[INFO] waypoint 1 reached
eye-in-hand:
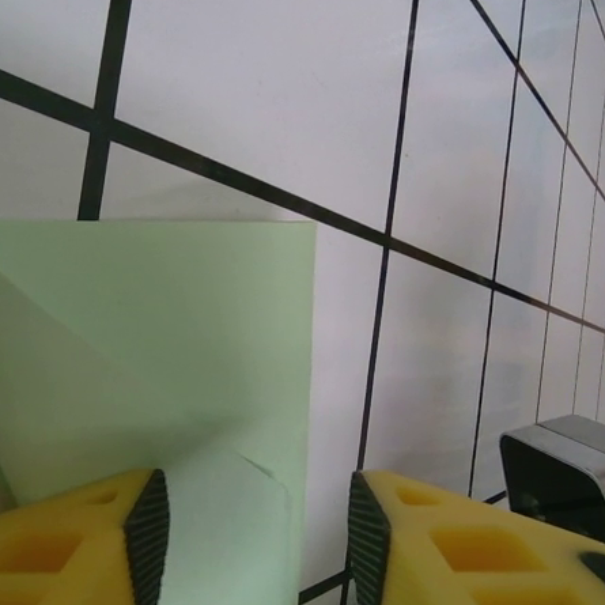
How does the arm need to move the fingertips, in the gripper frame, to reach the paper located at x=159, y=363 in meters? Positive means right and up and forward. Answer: -0.019, 0.016, 0.016
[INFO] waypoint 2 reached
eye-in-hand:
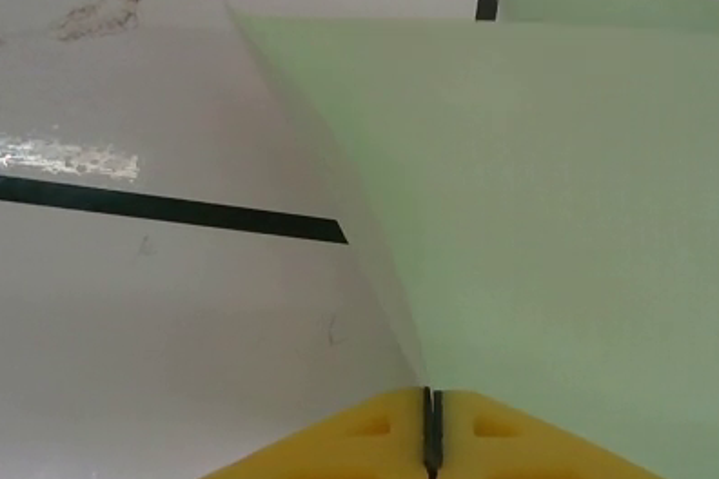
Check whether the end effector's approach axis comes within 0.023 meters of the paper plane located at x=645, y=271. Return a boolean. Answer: False
